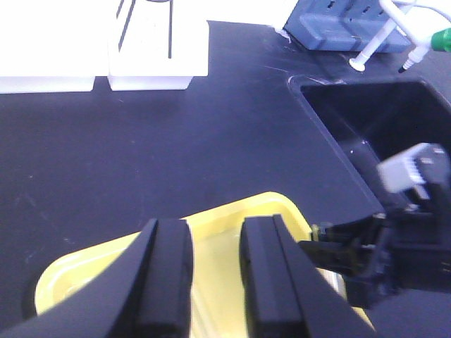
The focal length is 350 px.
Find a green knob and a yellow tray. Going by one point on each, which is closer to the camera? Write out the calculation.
Green knob: pixel (440, 42), depth ≈ 59.7 cm
Yellow tray: pixel (218, 291), depth ≈ 40.4 cm
Compare the depths: 40.4 < 59.7
Closer: yellow tray
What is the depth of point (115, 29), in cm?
48.7
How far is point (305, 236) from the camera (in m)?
0.46
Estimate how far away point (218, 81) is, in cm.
65.1
